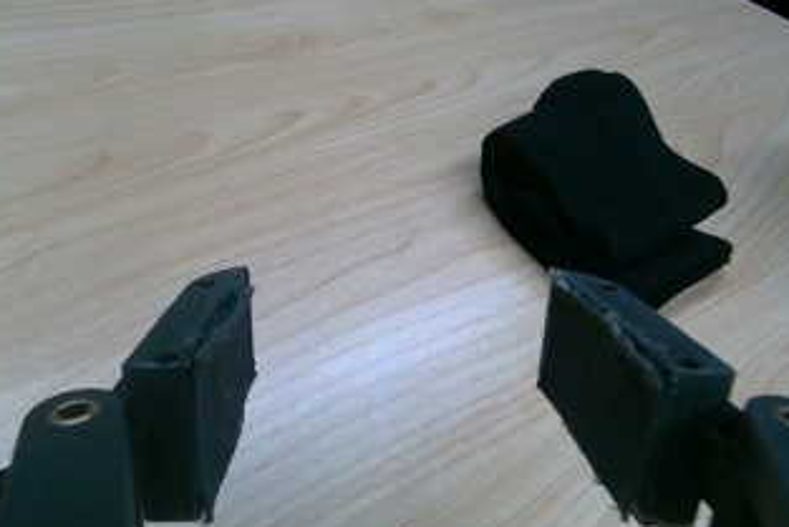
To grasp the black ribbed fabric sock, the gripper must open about 3.6 in.
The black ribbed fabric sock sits 8.4 in from the camera.
